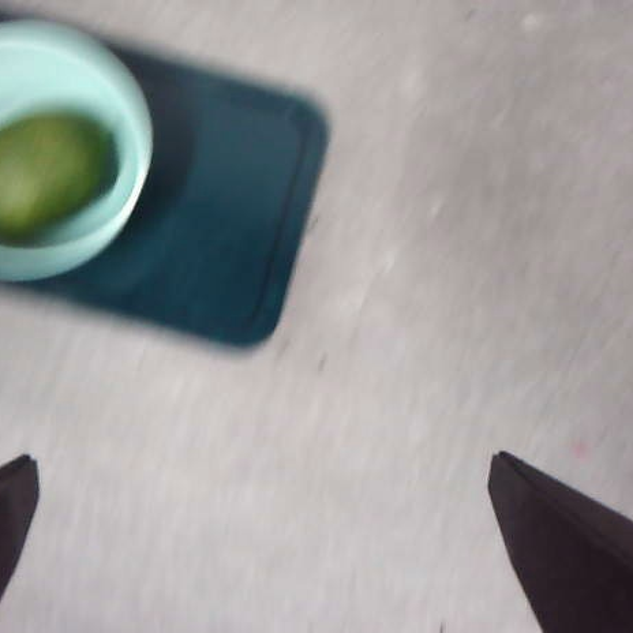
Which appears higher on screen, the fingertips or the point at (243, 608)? the fingertips
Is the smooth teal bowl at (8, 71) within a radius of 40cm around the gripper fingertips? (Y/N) Y
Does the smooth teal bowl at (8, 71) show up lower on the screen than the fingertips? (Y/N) N
